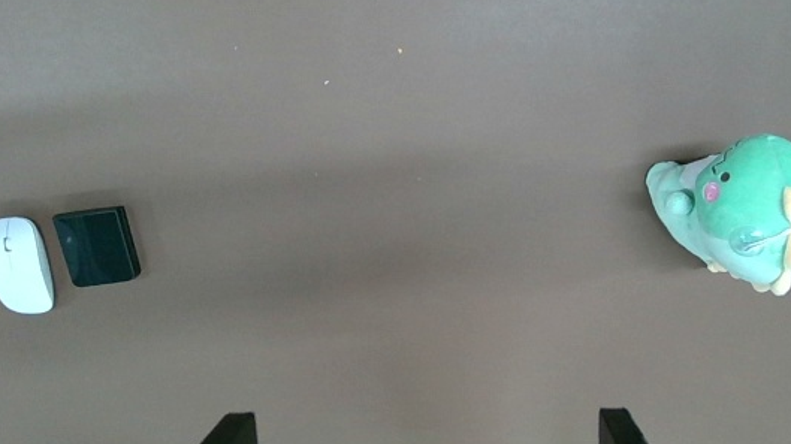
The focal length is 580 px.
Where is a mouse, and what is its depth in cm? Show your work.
Pixel: (17, 256)
Edges: (7, 217), (28, 313)
Size in the image = sqrt((28 - 7)**2 + (313 - 217)**2) = 98 px
Actual size ~ 11.2 cm
Depth = focal length * actual size / size in the image = 580 * 11.2 / 98 = 66.3 cm
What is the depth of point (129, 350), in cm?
67.8
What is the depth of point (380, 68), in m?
0.596
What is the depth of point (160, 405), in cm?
69.5
